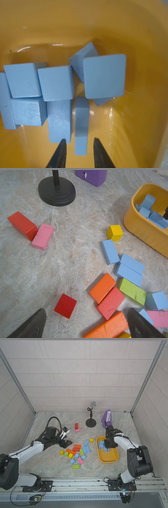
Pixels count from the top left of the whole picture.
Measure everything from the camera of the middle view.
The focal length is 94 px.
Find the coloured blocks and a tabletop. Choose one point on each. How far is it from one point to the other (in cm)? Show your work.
Coloured blocks: at (102, 287), depth ≈ 19.2 cm
Tabletop: at (58, 264), depth ≈ 21.1 cm
Difference across the image ≈ 10.5 cm
Depth difference = 21.1 − 19.2 = 1.9 cm
Total distance = √(difference across the image² + depth difference²) = √(10.5² + 1.9²) = 10.7 cm
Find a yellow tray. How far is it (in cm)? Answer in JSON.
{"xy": [160, 242], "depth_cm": 23.8}
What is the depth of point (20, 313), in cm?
16.9
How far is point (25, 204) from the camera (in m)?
0.259
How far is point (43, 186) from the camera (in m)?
0.272
